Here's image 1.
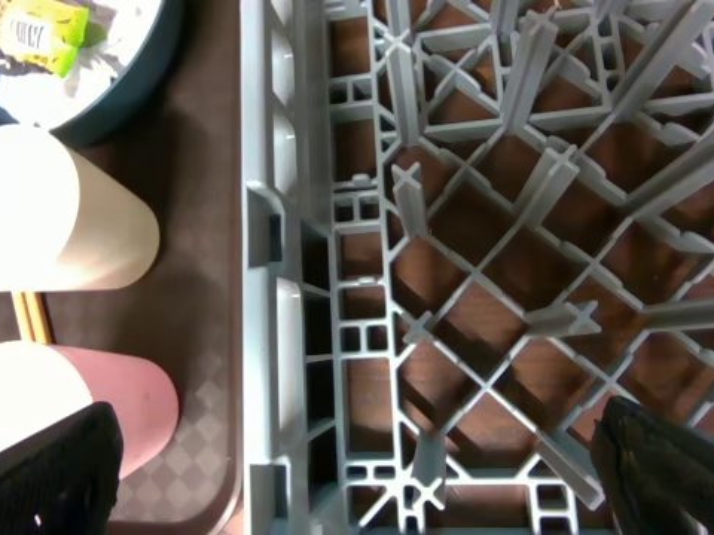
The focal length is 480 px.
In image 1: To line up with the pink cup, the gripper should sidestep left.
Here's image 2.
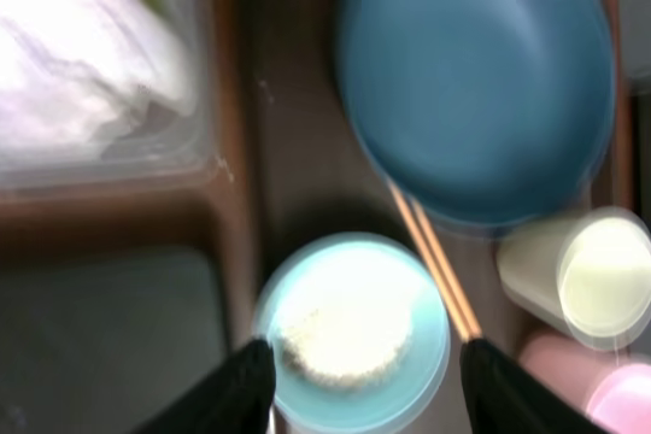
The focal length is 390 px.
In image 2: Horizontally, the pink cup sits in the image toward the right.
